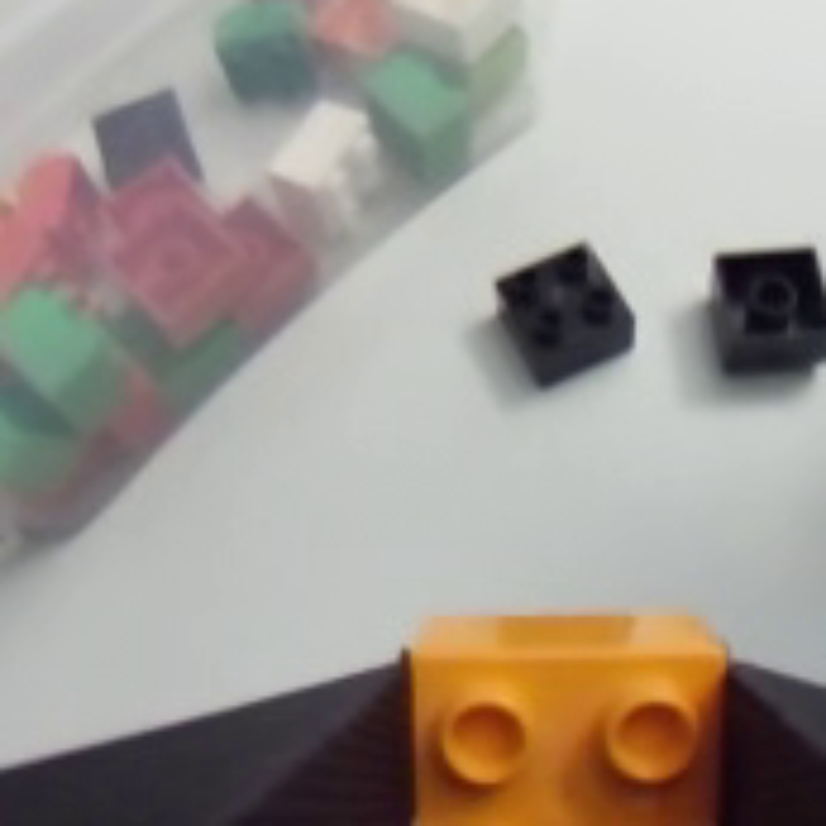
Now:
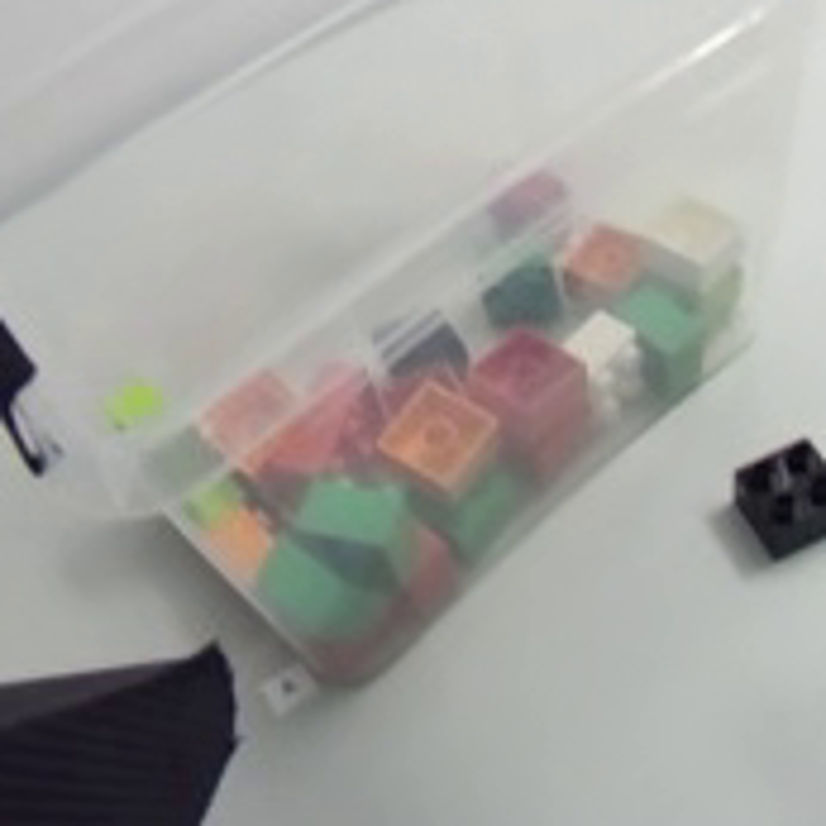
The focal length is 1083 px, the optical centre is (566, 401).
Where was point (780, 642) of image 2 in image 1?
[539, 489]
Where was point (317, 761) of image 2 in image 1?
[4, 630]
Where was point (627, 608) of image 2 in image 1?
[365, 444]
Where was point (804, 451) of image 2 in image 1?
[581, 258]
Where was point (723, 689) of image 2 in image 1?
[471, 547]
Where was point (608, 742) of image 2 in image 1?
[337, 608]
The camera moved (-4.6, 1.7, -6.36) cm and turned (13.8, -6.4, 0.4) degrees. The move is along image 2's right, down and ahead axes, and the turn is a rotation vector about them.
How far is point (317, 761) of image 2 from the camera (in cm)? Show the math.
In image 1: (4, 630)
Lens distortion: too large to triangulate
Depth by eye ≈ 35.3 cm
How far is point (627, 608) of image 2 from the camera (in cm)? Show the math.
In image 1: (365, 444)
Lens distortion: small
Corrected for the turn = (365, 444) rotated by (-13.8, 6.4, -0.4) degrees = (484, 712)
Shift in x = 484 − 627 = -143 px
Pixels from centre = 484 − 566 = -82 px
Depth = (focal length × move right − pixels from centre × move ahead) ÷ shift = (1083 × (-4.6) − (-82) × (-6.36)) ÷ (-143) = (-4981.8 − 521.52) ÷ (-143) = -5503.32 ÷ (-143) = 38.5 cm
